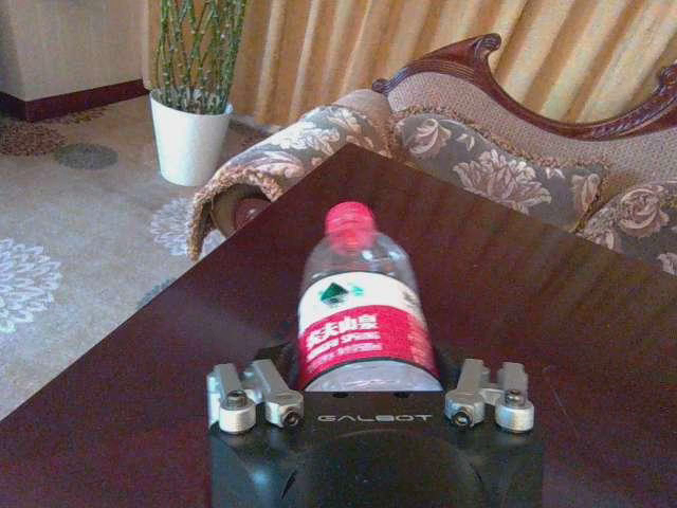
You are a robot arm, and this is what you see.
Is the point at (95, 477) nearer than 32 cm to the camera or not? Yes
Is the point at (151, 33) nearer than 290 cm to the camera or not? Yes
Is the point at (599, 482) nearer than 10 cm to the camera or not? No
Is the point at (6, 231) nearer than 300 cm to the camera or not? Yes
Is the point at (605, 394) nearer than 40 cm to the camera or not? Yes
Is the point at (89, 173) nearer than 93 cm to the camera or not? No
